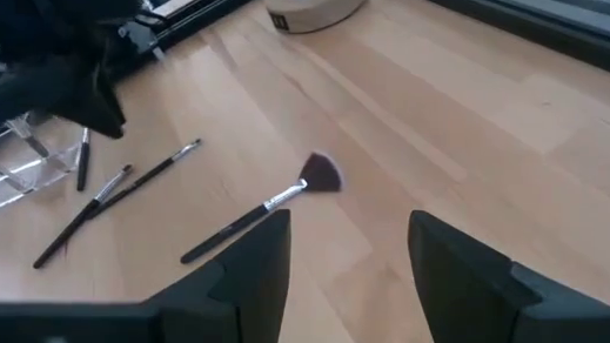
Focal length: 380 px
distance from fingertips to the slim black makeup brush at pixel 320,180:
8.7 inches
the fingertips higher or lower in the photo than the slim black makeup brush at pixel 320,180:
lower
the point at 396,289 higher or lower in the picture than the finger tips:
lower
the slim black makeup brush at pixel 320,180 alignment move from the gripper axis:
0.2 inches left, then 2.6 inches down
